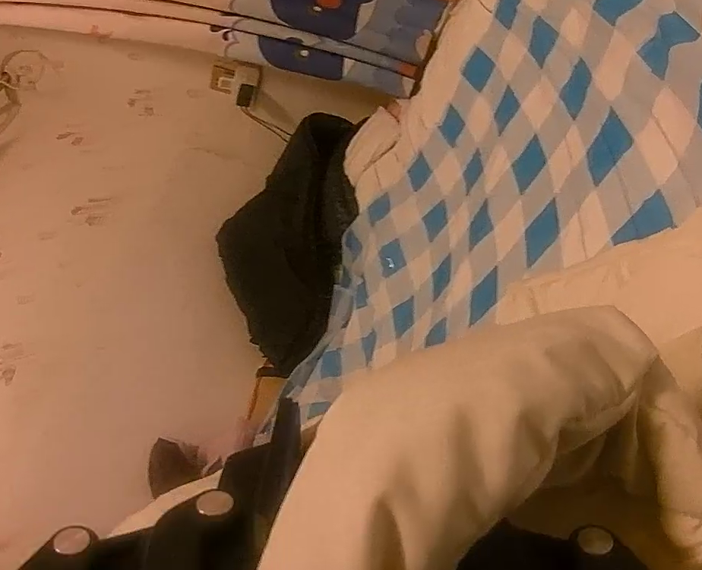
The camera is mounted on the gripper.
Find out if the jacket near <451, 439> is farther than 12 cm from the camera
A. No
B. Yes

A

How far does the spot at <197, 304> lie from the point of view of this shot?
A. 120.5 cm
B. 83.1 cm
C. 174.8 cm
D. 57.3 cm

A

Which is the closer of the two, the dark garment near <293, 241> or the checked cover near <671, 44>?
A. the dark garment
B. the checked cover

B

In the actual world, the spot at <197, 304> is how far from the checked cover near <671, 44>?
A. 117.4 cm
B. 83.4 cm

A

